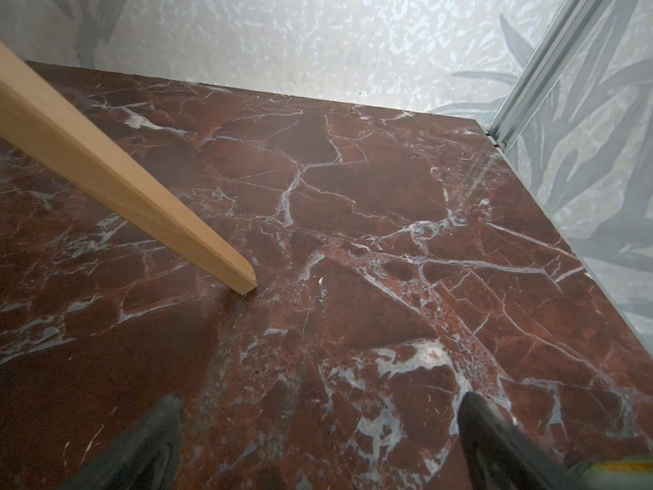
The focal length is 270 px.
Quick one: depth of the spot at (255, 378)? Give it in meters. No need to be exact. It's about 0.16 meters away.
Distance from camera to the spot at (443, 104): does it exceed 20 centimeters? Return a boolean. true
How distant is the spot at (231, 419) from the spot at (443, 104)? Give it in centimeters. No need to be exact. About 46 centimeters, straight-line.
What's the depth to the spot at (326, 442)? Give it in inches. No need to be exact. The spot at (326, 442) sits about 6 inches away.
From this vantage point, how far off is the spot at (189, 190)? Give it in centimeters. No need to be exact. Looks like 24 centimeters.
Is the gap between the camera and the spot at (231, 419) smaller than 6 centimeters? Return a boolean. false
